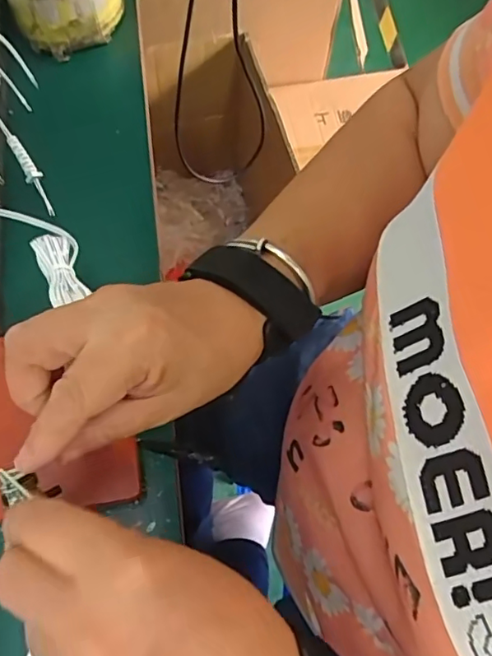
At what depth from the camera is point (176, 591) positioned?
0.16 meters

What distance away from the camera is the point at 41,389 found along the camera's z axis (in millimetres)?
214

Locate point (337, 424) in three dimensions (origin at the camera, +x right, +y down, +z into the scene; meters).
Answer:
(0.049, 0.057, 0.312)

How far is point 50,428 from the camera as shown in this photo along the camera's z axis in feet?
0.67

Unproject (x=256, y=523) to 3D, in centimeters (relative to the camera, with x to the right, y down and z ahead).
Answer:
(0.9, 27.4, 74.2)

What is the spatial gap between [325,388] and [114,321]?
16.7 centimetres

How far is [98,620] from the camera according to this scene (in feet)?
0.50

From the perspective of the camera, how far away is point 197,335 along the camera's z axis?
0.22 metres

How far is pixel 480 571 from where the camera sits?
0.591 ft

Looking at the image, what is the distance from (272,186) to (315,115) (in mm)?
190

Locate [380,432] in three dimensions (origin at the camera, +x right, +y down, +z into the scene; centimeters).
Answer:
(5.5, 4.6, 23.4)

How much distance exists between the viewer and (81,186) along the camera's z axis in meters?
0.36

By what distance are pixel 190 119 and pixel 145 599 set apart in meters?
0.93

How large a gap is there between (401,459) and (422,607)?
2.09 inches

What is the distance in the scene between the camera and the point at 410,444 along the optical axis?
0.22 m

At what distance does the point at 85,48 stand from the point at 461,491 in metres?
0.39

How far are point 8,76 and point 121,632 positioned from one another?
13.91 inches

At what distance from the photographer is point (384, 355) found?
241 mm
